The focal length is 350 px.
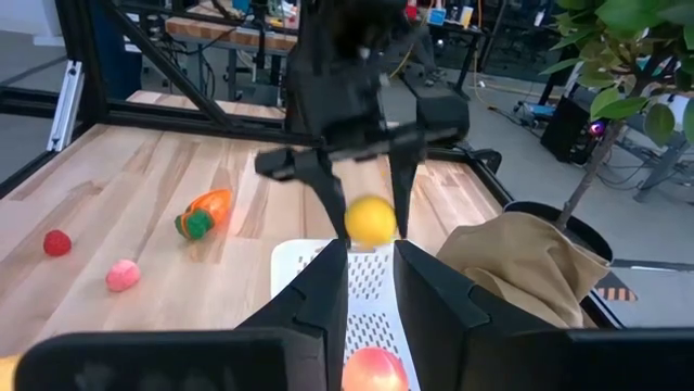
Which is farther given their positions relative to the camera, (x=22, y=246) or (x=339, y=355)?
(x=22, y=246)

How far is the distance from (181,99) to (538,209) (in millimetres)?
704

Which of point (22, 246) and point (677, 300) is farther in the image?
point (677, 300)

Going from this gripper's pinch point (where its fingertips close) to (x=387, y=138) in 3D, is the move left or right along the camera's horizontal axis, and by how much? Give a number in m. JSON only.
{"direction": "right", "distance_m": 0.023}

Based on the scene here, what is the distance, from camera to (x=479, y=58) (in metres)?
4.934

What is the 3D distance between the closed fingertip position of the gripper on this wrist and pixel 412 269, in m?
0.020

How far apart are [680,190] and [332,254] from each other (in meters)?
4.417

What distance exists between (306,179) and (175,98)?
59.4cm

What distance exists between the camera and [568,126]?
3.330 meters

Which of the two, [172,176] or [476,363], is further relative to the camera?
[172,176]

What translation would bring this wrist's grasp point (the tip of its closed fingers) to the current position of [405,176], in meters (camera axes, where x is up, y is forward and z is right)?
(0.034, 0.177, 0.038)

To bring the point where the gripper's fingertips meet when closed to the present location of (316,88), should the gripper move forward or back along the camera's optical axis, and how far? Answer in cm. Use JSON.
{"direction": "forward", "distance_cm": 14.7}

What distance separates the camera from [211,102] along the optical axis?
64.0 centimetres

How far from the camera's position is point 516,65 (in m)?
5.066

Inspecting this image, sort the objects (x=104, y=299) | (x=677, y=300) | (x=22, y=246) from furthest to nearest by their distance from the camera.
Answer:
(x=677, y=300) → (x=22, y=246) → (x=104, y=299)

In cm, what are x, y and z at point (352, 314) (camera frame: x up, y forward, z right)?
(-12.6, 37.2, 0.8)

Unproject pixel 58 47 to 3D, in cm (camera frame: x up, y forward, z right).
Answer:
(147.0, 347.5, -286.2)

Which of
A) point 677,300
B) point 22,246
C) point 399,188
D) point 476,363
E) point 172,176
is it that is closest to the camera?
point 476,363

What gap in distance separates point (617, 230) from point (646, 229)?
0.983 feet

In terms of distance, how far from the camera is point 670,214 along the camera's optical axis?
2.868 m

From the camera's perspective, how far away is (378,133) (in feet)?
0.933

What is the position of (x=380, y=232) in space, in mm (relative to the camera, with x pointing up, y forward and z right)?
(-28, 264, 26)

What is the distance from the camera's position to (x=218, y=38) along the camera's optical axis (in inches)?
60.17

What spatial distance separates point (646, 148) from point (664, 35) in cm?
412.0

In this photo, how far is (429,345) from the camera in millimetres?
82

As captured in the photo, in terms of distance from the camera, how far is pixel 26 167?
48.2 cm

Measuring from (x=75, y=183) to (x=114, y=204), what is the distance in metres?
0.077
